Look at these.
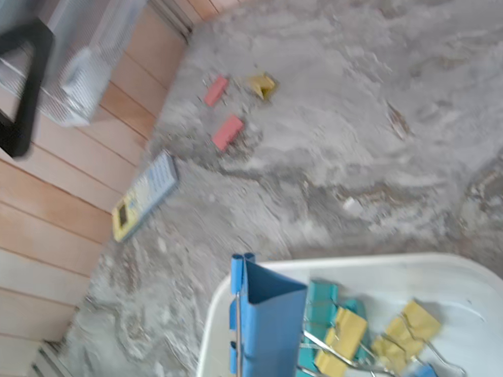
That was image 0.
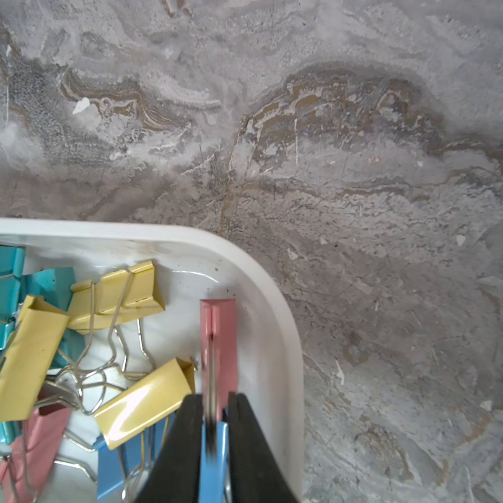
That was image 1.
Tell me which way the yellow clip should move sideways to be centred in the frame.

Right.

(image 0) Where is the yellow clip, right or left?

Right.

